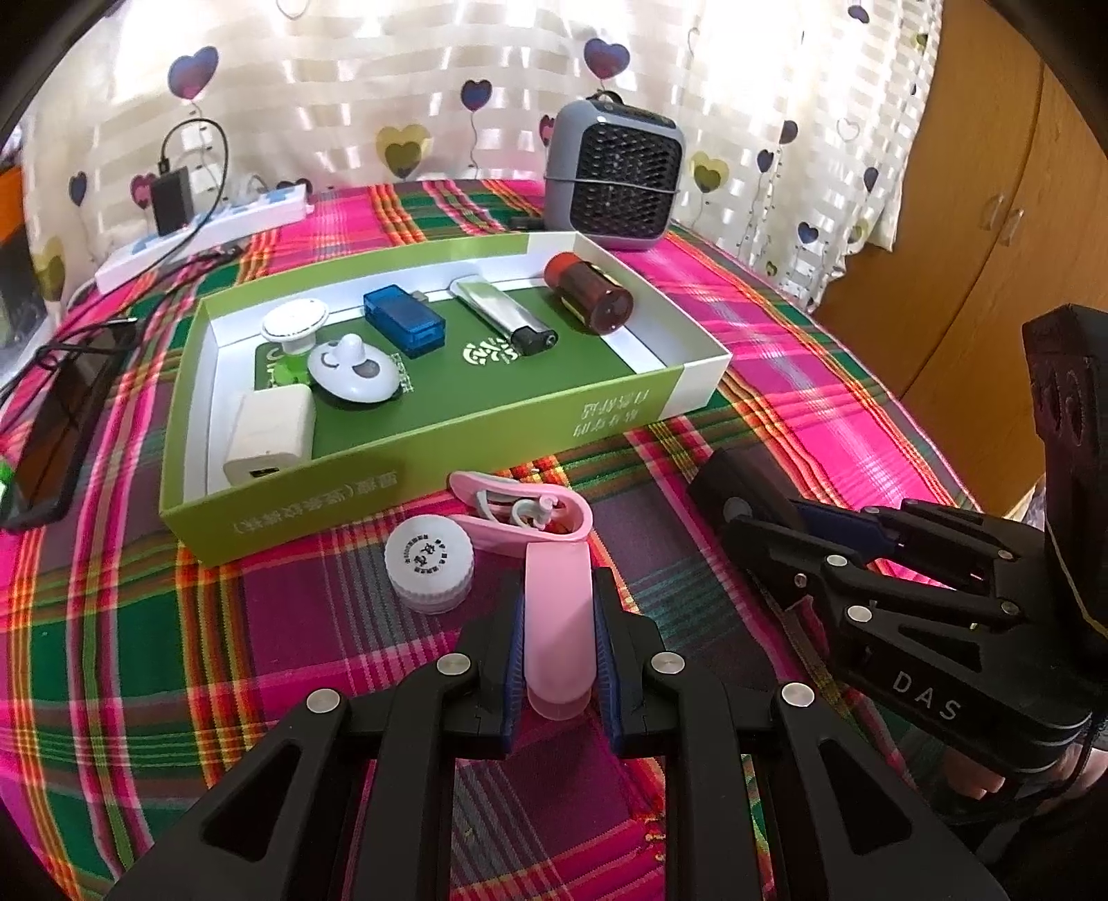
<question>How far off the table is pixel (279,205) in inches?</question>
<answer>1 inch</answer>
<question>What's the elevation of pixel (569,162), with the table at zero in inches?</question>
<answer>3 inches</answer>
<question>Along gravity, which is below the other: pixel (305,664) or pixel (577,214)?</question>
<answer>pixel (305,664)</answer>
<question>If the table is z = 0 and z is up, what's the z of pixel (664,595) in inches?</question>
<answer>0 inches</answer>
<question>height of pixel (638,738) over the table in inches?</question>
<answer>2 inches</answer>
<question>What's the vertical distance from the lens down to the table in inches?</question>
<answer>5 inches</answer>
